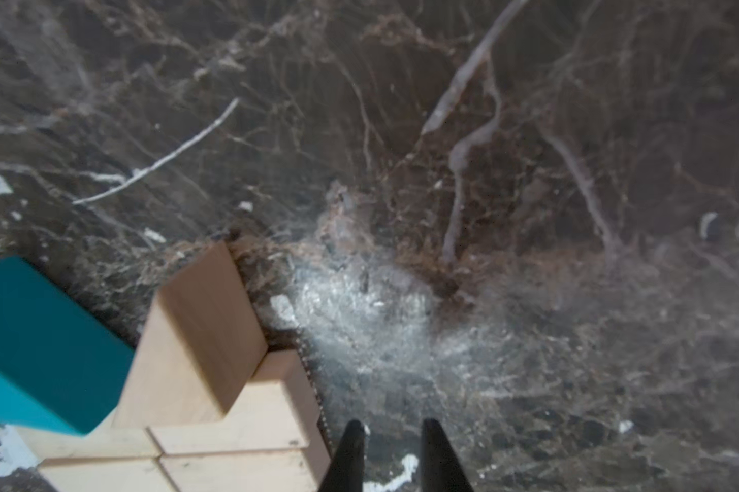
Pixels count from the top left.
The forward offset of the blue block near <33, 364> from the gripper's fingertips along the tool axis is 1.6cm.
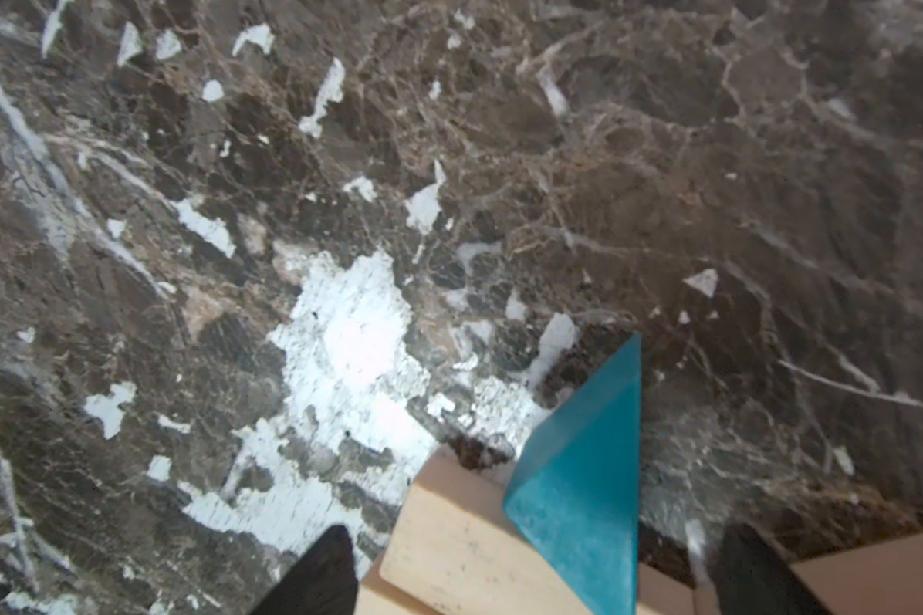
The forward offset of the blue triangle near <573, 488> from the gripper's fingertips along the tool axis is 1.3cm.
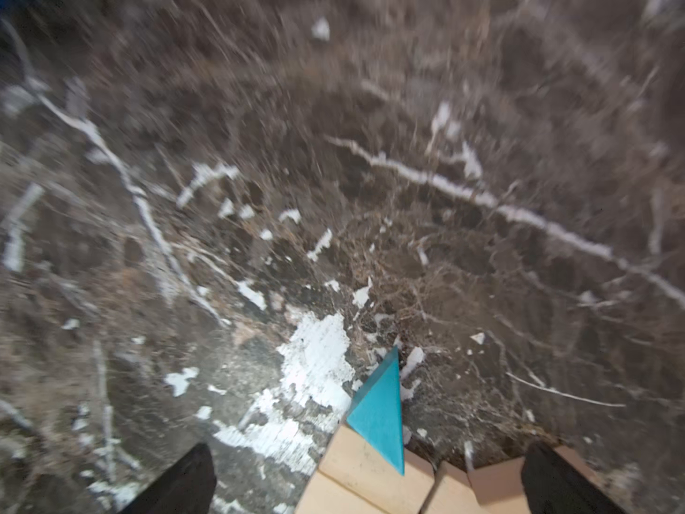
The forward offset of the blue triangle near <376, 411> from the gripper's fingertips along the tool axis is 5.5cm.
